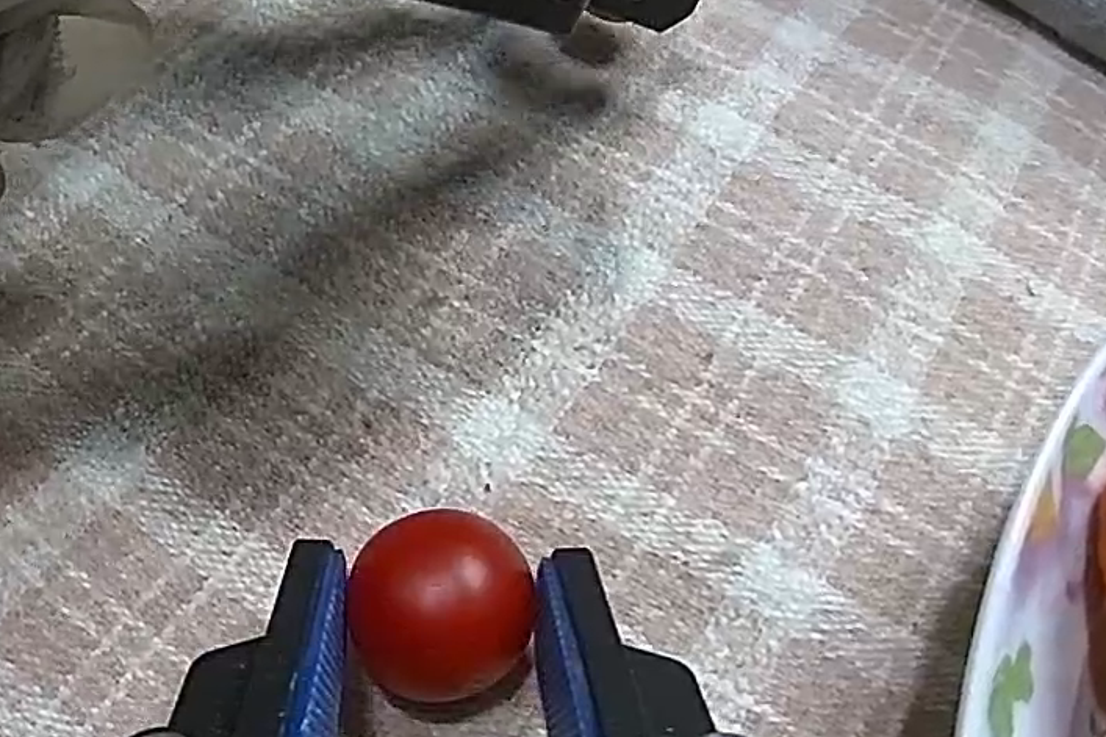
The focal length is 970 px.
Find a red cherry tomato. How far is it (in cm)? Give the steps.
Position in the image: (441, 582)
Endpoints: (440, 509), (440, 703)
Apparent size = 703 - 509 = 194 px
Physical size ~ 2.5 cm
Distance = focal length * physical size / apparent size = 970 * 2.5 / 194 = 12.5 cm
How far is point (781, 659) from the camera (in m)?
0.13
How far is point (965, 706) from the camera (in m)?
0.09
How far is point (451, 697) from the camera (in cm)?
12.0
